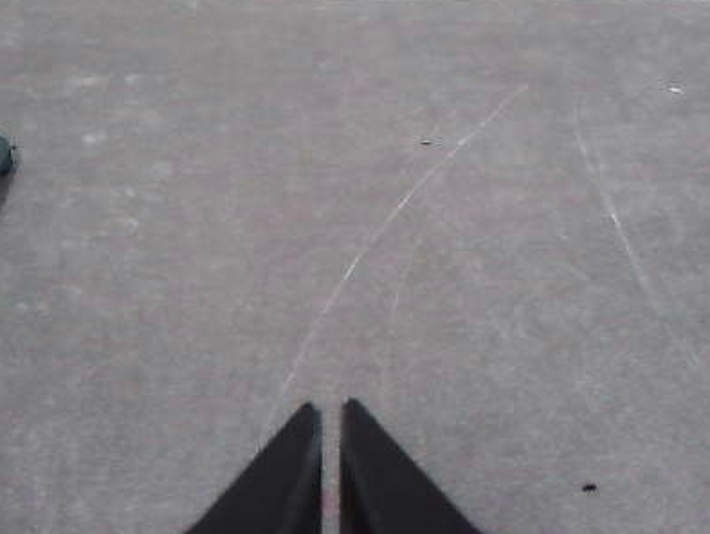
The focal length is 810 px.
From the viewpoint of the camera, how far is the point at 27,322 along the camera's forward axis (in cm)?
31.4

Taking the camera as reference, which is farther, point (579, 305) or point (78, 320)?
point (579, 305)

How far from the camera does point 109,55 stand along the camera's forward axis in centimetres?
53.7

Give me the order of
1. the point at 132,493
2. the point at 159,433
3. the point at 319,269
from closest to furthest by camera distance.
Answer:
the point at 132,493 < the point at 159,433 < the point at 319,269

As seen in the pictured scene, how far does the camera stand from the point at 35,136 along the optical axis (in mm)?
437

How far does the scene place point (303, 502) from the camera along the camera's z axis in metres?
0.10

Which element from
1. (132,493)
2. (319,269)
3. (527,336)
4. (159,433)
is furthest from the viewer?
(319,269)

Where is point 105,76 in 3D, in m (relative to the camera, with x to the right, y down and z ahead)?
(-0.159, -0.121, 0.509)

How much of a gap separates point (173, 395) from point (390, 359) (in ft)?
0.27

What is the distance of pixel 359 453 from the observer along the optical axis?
0.340ft

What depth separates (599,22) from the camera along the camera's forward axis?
2.219 ft

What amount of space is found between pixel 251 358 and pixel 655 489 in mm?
146

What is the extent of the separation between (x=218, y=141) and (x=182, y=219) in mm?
81

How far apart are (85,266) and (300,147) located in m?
0.15

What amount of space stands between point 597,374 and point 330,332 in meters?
0.10

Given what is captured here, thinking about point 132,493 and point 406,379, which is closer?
point 132,493

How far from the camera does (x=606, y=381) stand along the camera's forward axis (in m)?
0.32

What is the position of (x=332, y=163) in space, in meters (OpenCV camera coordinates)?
(-0.012, -0.057, 0.440)

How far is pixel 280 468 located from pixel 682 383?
0.26 meters

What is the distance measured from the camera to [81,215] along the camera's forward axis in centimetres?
37.7

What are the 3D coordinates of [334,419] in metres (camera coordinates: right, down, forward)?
(-0.007, 0.053, 0.286)

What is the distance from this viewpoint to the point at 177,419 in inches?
11.01

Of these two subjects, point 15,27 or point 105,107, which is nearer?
point 105,107
